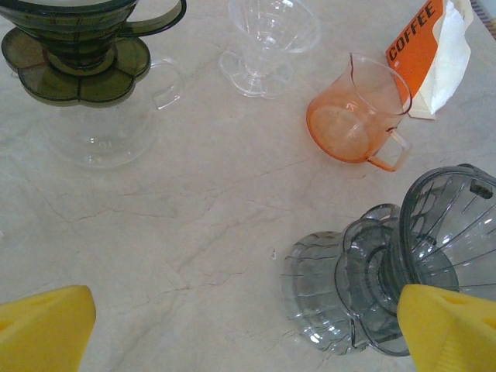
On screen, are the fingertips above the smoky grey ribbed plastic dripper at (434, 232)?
No.
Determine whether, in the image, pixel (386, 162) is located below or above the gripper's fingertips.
Pixel (386, 162) appears above the gripper's fingertips in the image.
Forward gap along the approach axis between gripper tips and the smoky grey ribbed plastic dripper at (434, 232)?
About 9.5 centimeters.
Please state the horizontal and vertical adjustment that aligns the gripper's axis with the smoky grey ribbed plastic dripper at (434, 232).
It's 12.4 centimeters right and 4.1 centimeters down.
